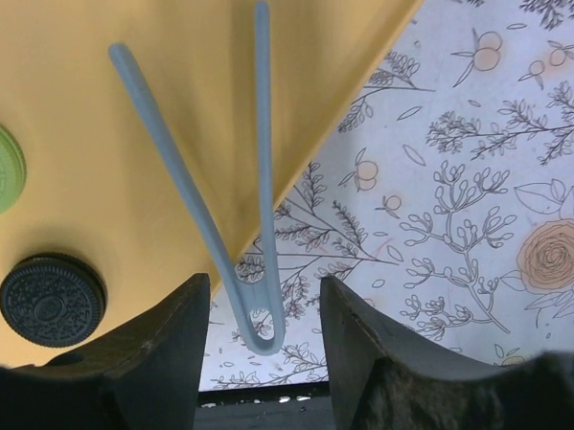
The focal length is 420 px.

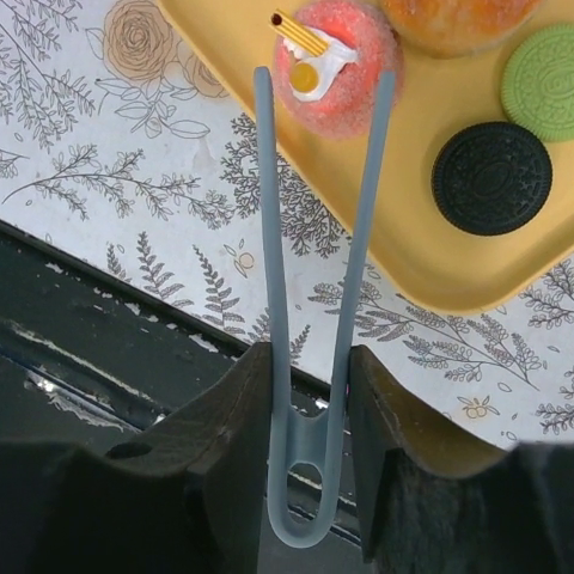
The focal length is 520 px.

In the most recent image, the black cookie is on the right.
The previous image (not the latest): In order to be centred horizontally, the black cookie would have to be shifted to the right.
